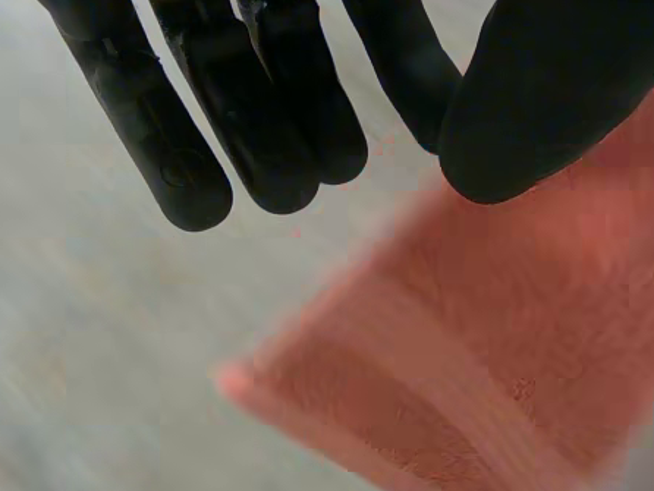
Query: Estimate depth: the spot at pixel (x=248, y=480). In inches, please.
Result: 21.6
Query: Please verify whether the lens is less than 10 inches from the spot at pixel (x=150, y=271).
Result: No.
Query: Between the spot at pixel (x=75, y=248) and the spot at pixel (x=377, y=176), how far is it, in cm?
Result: 30.3
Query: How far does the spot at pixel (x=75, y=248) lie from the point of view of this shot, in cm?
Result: 56.1
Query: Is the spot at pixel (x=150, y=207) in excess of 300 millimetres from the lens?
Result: Yes.
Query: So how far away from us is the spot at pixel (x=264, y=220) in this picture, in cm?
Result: 57.6
